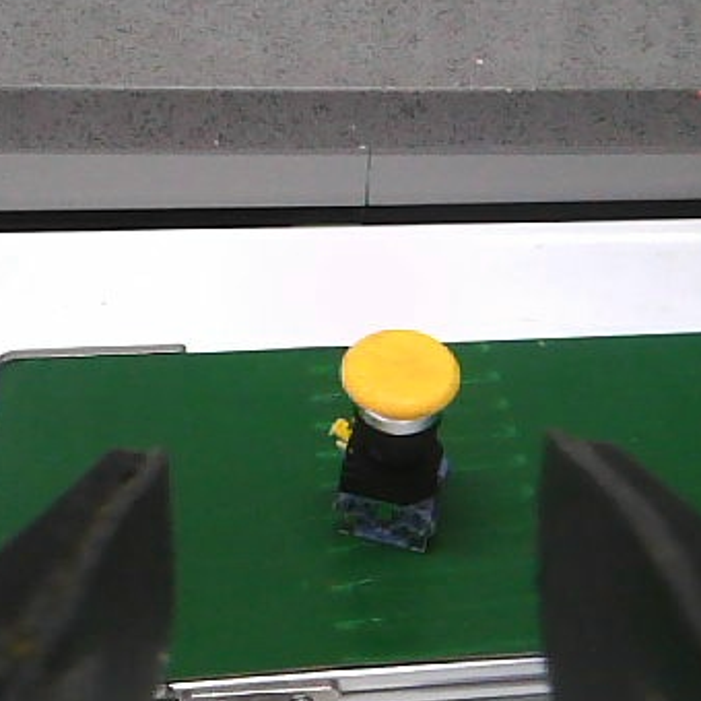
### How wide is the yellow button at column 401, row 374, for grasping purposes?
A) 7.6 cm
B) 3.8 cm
B

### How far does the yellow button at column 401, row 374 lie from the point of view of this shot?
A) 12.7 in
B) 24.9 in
A

